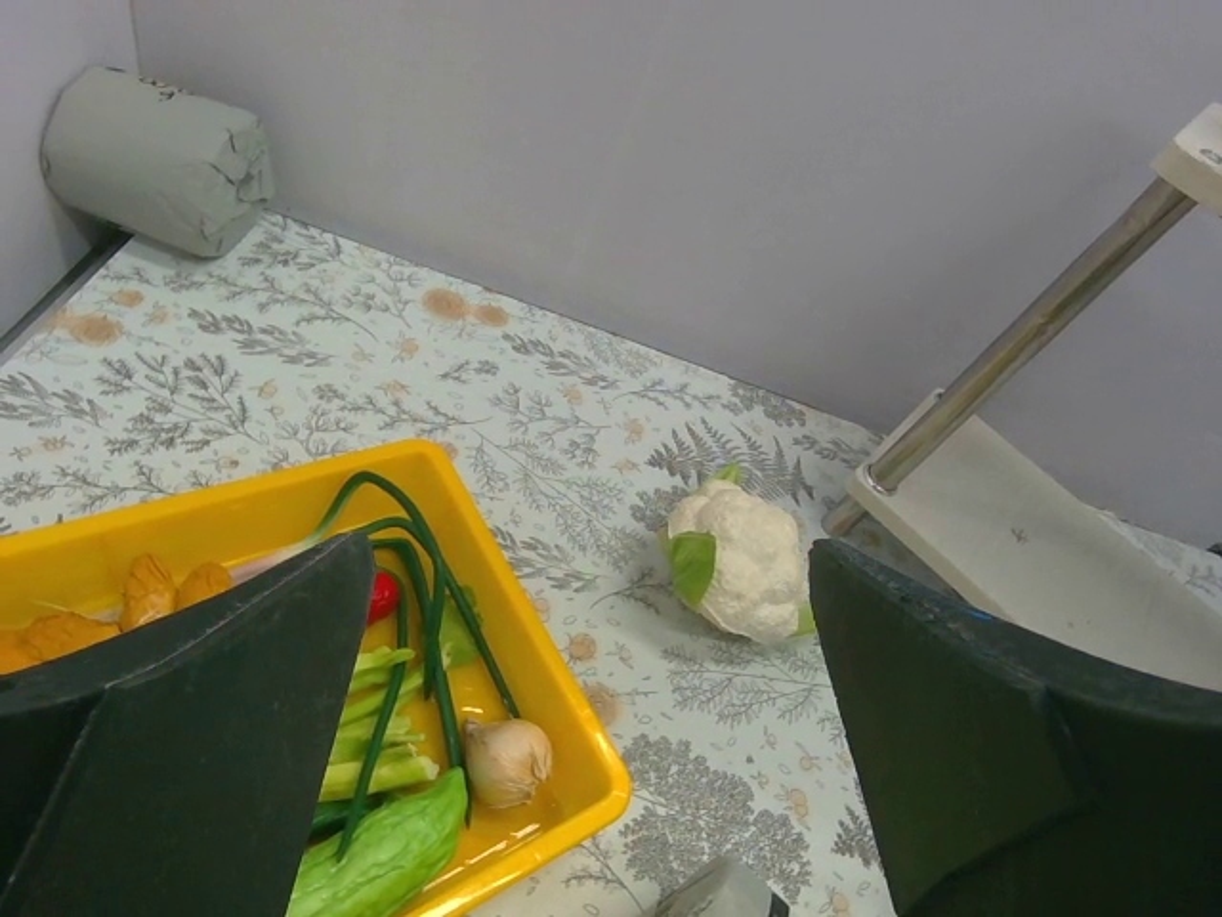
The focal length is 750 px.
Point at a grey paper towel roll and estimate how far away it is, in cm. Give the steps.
Pixel: (172, 163)
Endpoints: (133, 229), (185, 92)
Apparent size = sqrt((185 - 133)^2 + (229 - 92)^2) = 147 px
Actual size ≈ 10.5 cm
Depth = focal length * actual size / apparent size = 750 * 10.5 / 147 = 53.6 cm
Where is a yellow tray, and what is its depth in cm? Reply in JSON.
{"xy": [69, 564], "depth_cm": 36.2}
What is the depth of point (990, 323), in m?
0.66
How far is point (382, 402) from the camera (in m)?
0.55
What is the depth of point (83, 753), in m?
0.07
